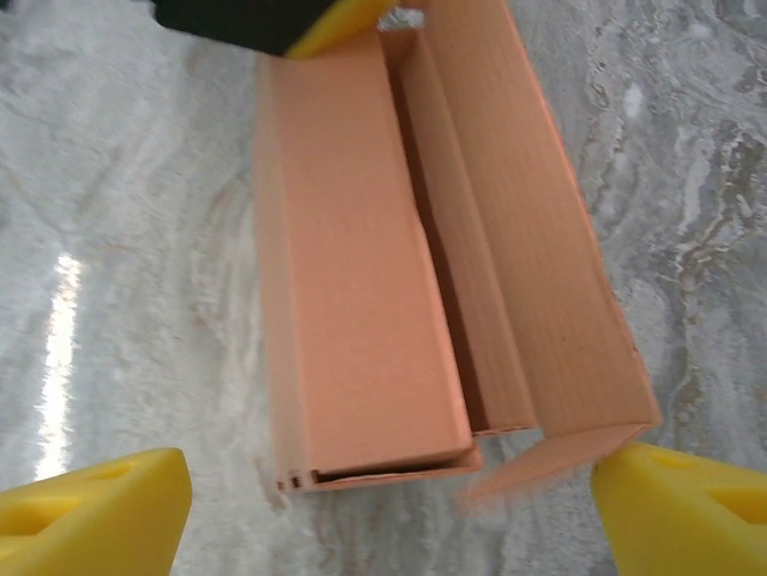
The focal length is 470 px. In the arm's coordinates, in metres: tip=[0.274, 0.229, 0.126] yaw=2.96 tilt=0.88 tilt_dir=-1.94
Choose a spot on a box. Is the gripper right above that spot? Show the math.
Box: pixel (440, 306)
Going straight down, the gripper lands at: (380, 468)
Error right in the picture ≈ 0.016 m
Error up in the picture ≈ 0.040 m
Picture right, in the arm's axes = (cos(yaw), sin(yaw)) = (cos(2.96), sin(2.96)) = (-0.984, 0.181)
Picture up, in the arm's axes = (-sin(yaw), cos(yaw)) = (-0.181, -0.984)
Move = error right × picture right + error up × picture up = 0.016 × (-0.984, 0.181) + 0.040 × (-0.181, -0.984) = (-0.023, -0.036) m
New position = tip + move = (0.274, 0.229) + (-0.023, -0.036) = (0.251, 0.193) m
Length of the move = √((-0.023)² + (-0.036)²) = 0.043 m
Lined up (within 0.02 m)? 0.043 ≥ 0.02, so no
